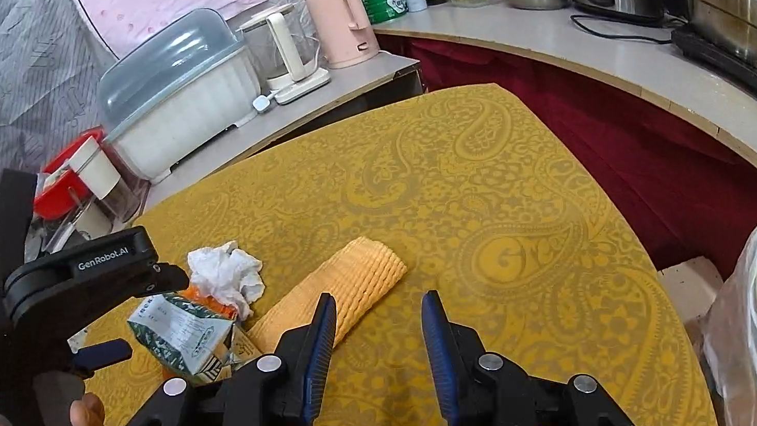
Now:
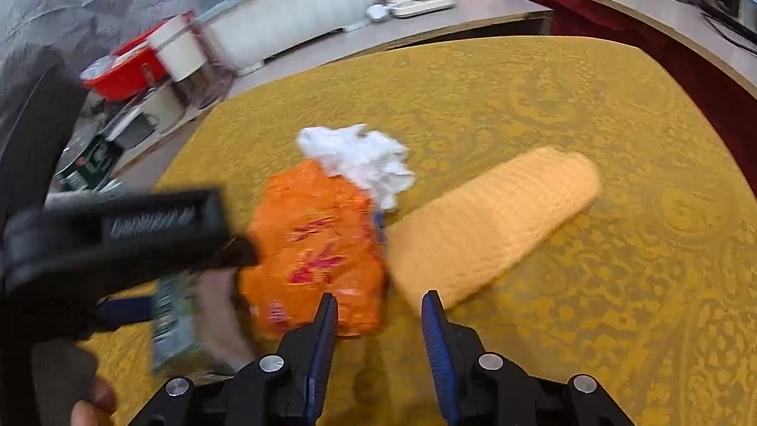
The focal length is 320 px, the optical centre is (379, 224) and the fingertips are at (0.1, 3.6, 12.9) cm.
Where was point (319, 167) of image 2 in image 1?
[198, 291]
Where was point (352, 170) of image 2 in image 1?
[217, 292]
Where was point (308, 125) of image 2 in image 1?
[197, 243]
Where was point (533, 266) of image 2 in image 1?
[349, 347]
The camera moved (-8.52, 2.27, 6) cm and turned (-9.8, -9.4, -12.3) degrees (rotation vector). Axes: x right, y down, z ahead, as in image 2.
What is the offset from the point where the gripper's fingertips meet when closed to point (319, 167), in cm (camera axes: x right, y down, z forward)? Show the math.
In image 1: (198, 291)
Lens distortion: too large to triangulate
Depth ≈ 22.2 cm
Right of the camera = (x − centre x) × depth / focal length = (319 − 379) × 22.2 / 320 = -4.2 cm
Down from the camera = (y − centre y) × depth / focal length = (167 − 224) × 22.2 / 320 = -4.0 cm
From the fingertips = (right, down, depth) − fingertips = (-4.2, -4.0, 22.2) − (0.1, 3.6, 12.9) = (-4.3, -7.6, 9.3) cm
Between the fingers? no
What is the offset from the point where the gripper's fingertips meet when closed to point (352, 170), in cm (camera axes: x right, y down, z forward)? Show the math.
In image 1: (217, 292)
Lens distortion: too large to triangulate
Depth ≈ 20.9 cm
Right of the camera = (x − centre x) × depth / focal length = (352 − 379) × 20.9 / 320 = -1.8 cm
Down from the camera = (y − centre y) × depth / focal length = (170 − 224) × 20.9 / 320 = -3.5 cm
From the fingertips = (right, down, depth) − fingertips = (-1.8, -3.5, 20.9) − (0.1, 3.6, 12.9) = (-1.9, -7.1, 8.0) cm
Between the fingers? no
